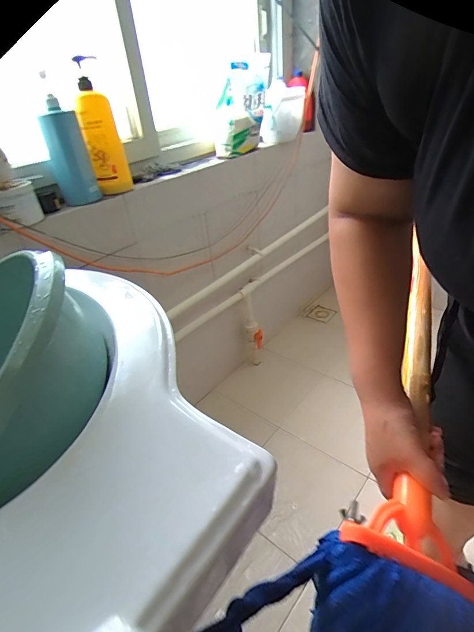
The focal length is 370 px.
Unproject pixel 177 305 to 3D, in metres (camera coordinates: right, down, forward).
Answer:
(-0.169, -0.029, 1.046)

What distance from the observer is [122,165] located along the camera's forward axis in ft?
2.847

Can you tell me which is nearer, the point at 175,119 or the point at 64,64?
the point at 64,64

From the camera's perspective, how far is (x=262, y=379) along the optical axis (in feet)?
4.790

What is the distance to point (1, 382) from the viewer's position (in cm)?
25.7

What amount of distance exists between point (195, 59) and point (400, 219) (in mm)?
1159

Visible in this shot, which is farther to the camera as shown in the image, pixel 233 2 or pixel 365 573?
pixel 233 2

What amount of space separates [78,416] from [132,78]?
2.880ft

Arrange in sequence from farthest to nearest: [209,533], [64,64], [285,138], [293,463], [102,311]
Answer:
1. [285,138]
2. [293,463]
3. [64,64]
4. [102,311]
5. [209,533]

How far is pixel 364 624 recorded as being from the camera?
26.6cm

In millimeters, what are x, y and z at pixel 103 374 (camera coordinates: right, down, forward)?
(-137, 60, 376)

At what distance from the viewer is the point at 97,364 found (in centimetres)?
36.9

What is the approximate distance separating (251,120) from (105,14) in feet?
1.456

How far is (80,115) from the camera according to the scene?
767 millimetres

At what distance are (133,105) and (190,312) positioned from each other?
1.836ft

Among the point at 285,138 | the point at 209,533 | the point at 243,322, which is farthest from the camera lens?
the point at 243,322

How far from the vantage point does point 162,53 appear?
1.048m

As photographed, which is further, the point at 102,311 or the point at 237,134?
the point at 237,134

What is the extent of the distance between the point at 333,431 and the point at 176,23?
1.401 m

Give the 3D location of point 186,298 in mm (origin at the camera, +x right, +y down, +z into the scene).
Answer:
(-148, -50, 1074)

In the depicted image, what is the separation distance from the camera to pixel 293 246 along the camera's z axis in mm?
1447

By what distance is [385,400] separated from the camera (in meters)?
0.352

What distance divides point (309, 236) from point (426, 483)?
128.9cm
